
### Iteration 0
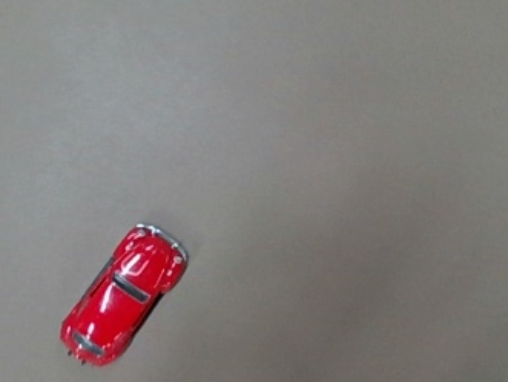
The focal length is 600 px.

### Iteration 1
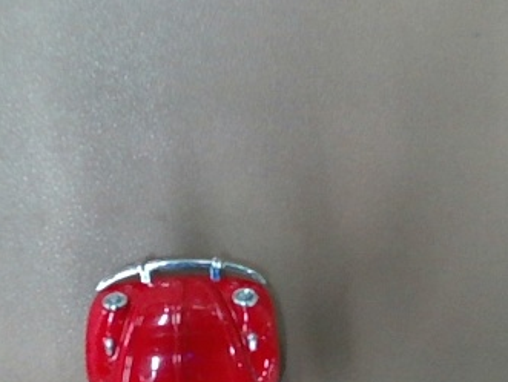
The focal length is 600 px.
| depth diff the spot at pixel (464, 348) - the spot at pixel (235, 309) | 0.8 inches |
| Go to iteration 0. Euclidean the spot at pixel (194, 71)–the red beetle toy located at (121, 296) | 6.4 inches |
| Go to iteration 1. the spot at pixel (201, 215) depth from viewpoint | 6.0 inches |
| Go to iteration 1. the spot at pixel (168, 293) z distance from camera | 5.2 inches |
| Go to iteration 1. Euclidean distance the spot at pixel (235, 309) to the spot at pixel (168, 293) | 0.6 inches |
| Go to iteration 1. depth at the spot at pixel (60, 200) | 5.8 inches |
